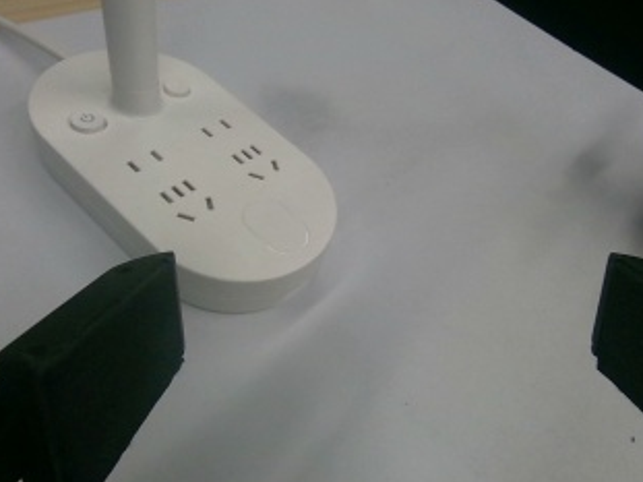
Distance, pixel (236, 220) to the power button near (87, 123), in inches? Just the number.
3.5
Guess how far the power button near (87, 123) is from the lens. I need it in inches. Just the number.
8.8
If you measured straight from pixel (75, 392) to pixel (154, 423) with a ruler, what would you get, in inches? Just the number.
5.4
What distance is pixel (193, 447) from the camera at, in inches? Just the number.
7.2
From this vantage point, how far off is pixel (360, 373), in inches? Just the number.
8.6
